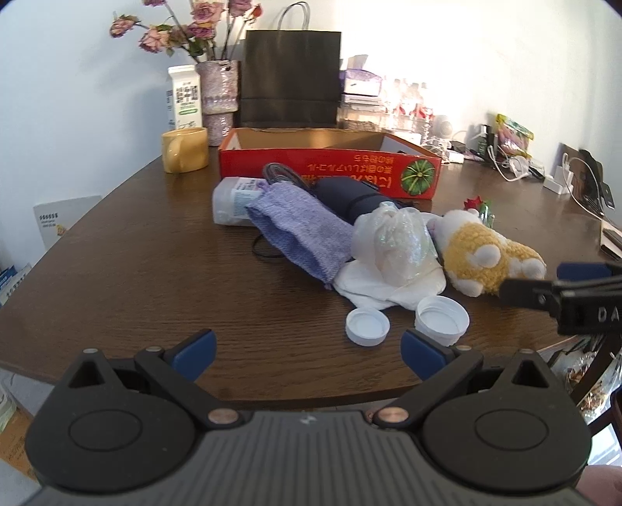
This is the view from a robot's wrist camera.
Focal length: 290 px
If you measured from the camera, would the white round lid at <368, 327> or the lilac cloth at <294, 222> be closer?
white round lid
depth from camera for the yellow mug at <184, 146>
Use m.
0.469
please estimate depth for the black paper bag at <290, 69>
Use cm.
62.4
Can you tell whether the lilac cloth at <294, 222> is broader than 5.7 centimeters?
yes
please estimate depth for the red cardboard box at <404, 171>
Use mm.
394
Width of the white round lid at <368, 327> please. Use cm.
3.0
